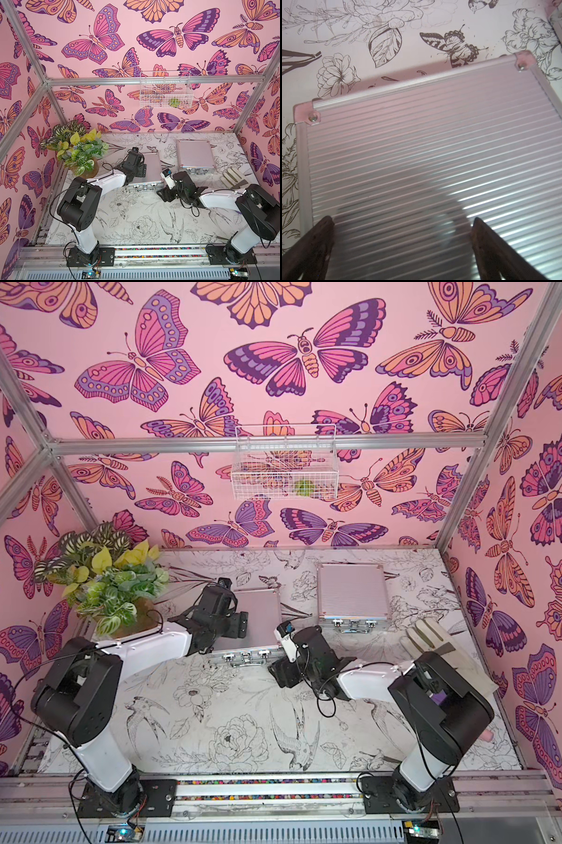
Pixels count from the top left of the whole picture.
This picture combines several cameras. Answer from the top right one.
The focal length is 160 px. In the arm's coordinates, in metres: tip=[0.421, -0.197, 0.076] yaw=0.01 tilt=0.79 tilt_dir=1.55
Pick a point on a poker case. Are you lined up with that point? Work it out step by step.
Poker case: pixel (428, 157)
Where the gripper would land if lowered vertically: (402, 221)
Error right in the image ≈ 0.019 m
Error up in the image ≈ 0.042 m
Image right, in the arm's axes = (cos(yaw), sin(yaw)) = (cos(0.01), sin(0.01)) = (1.000, 0.010)
Image up, in the arm's axes = (-sin(yaw), cos(yaw)) = (-0.010, 1.000)
Move = error right * image right + error up * image up = 0.019 * (1.000, 0.010) + 0.042 * (-0.010, 1.000) = (0.019, 0.042) m
Target = tip + move = (0.421, -0.197) + (0.019, 0.042) = (0.440, -0.155) m
Distance to move = sqrt(0.019^2 + 0.042^2) = 0.046 m
Lined up (within 0.02 m)? 0.046 >= 0.02, so no
